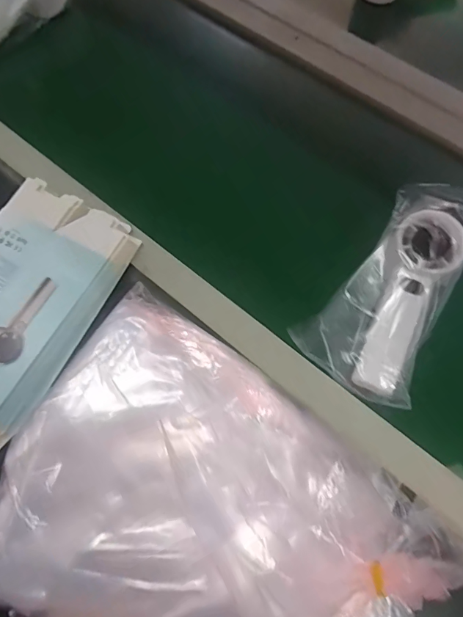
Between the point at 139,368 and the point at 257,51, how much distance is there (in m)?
0.435

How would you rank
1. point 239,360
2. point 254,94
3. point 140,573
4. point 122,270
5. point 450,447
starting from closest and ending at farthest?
point 140,573 < point 239,360 < point 122,270 < point 450,447 < point 254,94

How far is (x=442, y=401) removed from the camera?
1.592ft

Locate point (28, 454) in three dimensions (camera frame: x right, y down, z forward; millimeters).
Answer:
(-147, 106, 302)

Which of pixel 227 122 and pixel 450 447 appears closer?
pixel 450 447

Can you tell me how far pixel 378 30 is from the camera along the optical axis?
642mm

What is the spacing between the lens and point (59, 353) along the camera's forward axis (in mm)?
352

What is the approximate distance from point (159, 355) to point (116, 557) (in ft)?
0.468

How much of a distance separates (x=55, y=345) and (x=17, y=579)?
16.8cm

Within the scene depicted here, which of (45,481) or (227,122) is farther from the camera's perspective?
(227,122)

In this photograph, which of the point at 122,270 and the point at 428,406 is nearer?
the point at 122,270

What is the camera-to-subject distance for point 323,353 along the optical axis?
36.6 cm

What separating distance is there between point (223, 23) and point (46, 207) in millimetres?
317

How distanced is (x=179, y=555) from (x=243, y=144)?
0.567 meters

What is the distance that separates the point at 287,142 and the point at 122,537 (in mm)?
615

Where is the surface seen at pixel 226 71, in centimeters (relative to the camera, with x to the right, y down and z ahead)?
(-0.6, -29.3, 53.6)

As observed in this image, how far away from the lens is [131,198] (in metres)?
0.648

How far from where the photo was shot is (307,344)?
372 millimetres

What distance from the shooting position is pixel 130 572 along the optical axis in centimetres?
27.8

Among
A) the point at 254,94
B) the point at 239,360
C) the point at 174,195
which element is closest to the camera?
the point at 239,360

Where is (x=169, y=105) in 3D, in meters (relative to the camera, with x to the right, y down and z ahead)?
(-0.075, -0.245, 0.520)

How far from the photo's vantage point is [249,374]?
0.326 m

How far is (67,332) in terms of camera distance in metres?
0.356
